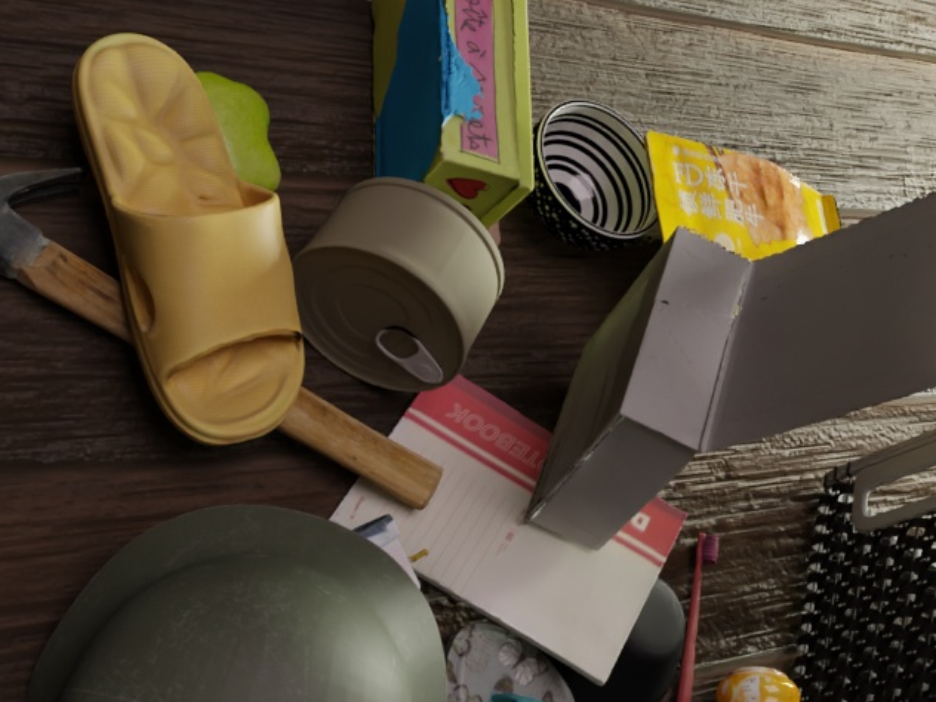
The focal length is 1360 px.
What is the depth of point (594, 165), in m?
1.04
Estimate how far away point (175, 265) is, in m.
0.77
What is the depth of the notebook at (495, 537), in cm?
92.7
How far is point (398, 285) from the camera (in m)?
0.86
